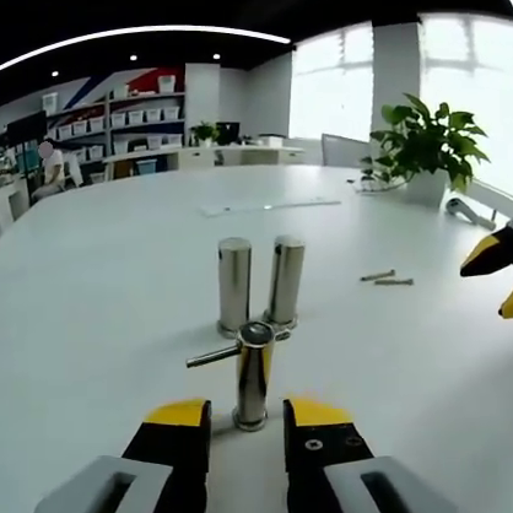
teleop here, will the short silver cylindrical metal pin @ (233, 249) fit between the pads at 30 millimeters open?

Yes.

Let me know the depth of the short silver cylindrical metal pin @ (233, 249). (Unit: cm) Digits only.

14.5

